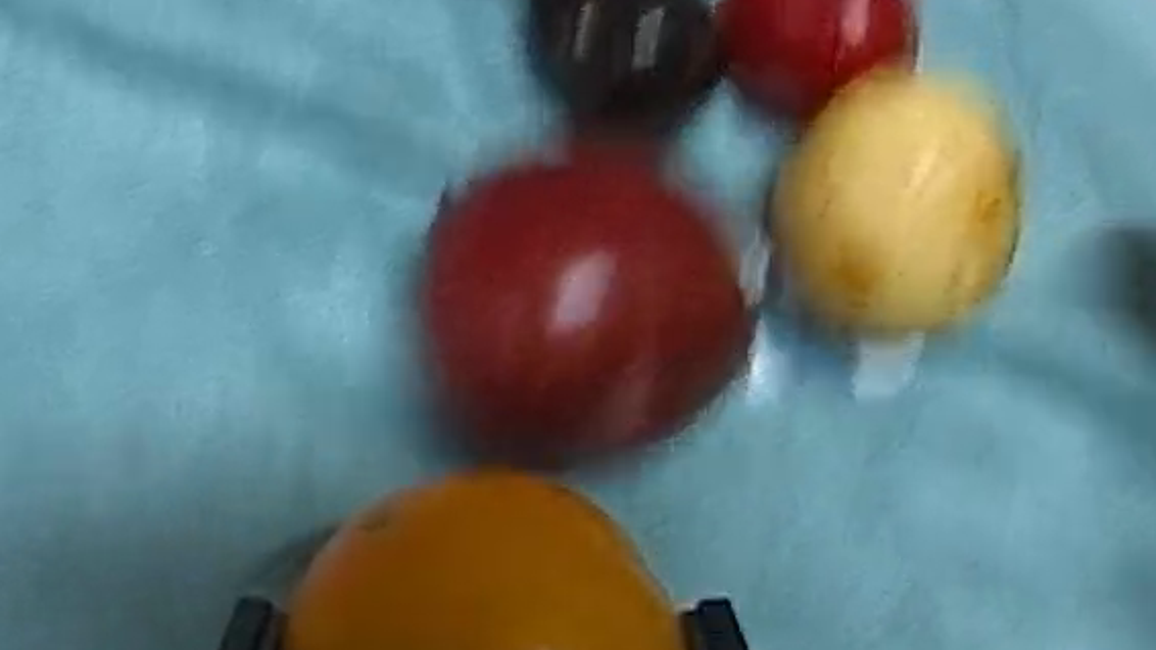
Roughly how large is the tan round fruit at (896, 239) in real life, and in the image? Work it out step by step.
Actual span ≈ 3.6 cm
Edges: (896, 74), (896, 334)
Span in pixels = 334 - 74 = 260 px
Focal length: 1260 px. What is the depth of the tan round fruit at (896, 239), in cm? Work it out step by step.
Distance = focal length · actual span / span in pixels = 1260 · 3.6 / 260 = 17.4 cm
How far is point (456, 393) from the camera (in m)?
0.15
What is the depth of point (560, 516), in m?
0.11
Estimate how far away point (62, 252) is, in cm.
16.0
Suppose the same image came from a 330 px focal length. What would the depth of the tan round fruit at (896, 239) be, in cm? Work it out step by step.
Distance = focal length · actual span / span in pixels = 330 · 3.6 / 260 = 4.6 cm
